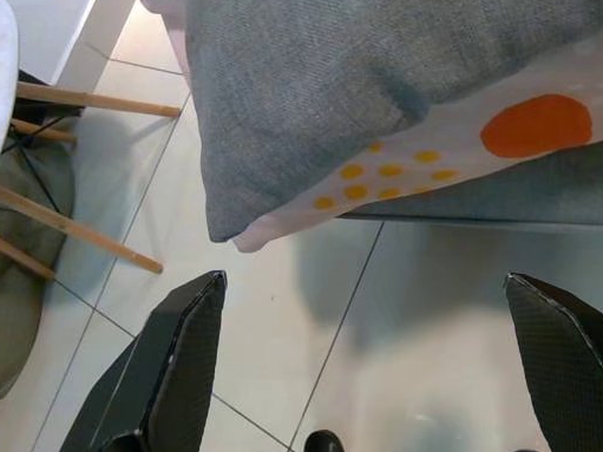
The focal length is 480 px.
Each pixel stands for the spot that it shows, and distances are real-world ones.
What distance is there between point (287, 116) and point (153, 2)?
1.067 feet

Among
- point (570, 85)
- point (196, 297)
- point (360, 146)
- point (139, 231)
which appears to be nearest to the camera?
point (196, 297)

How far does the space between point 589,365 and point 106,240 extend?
3.249ft

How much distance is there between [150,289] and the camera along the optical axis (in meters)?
1.056

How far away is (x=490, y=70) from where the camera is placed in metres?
0.172

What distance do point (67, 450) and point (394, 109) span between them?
0.494ft

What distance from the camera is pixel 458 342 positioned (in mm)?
694

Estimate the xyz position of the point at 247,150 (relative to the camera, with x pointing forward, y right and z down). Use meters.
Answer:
(0.193, -0.022, -0.031)

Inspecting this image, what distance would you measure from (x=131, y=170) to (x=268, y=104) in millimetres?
1091

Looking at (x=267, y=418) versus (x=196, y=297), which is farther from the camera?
(x=267, y=418)

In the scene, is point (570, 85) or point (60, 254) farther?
point (60, 254)

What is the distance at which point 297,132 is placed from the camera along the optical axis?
178mm

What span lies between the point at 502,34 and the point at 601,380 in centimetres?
12.7

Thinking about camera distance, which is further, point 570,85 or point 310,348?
point 310,348

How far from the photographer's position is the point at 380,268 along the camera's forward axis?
79.2cm

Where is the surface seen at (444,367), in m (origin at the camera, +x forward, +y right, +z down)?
(0.695, 0.211, 0.210)

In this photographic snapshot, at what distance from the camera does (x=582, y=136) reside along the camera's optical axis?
0.896 ft

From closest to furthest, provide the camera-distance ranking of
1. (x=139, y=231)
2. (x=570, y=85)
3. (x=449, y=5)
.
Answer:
(x=449, y=5), (x=570, y=85), (x=139, y=231)

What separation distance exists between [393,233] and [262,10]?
659 millimetres

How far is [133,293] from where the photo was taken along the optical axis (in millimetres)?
1082

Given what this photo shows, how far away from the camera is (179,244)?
3.407 feet

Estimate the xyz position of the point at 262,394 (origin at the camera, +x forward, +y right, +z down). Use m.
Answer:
(0.850, -0.070, 0.300)

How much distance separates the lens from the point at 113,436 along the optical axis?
65mm
